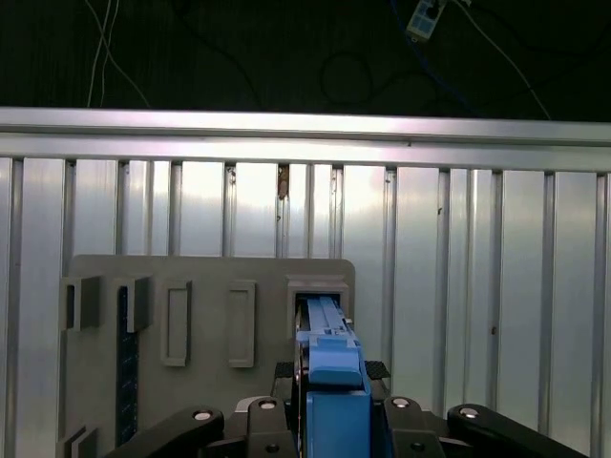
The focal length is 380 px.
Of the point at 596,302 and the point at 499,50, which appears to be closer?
the point at 596,302

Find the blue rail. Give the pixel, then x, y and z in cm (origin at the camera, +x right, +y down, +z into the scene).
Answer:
(329, 348), at (1.0, 4.2, 13.8)

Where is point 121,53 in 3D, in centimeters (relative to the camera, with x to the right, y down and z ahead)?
(-53.5, -52.9, 110.6)

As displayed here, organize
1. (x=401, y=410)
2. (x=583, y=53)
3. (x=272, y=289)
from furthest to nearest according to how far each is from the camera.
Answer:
(x=583, y=53) → (x=272, y=289) → (x=401, y=410)

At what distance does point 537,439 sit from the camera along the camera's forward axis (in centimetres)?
10.2

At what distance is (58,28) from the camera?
1.111m

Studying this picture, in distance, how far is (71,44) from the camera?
111.0 cm

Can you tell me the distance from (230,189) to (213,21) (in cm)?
103.2

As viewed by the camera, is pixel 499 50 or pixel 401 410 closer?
pixel 401 410

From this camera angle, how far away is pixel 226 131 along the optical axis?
11.00 inches

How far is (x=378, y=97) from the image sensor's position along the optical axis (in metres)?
1.095

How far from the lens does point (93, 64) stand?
1107mm

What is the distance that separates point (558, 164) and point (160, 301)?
306 mm

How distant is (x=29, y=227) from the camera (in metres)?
0.279

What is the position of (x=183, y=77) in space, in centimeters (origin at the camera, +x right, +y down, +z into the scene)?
(-35.0, -45.5, 110.3)

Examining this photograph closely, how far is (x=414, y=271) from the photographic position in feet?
0.917

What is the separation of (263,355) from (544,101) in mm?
1196

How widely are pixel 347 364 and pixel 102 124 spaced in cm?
25.5
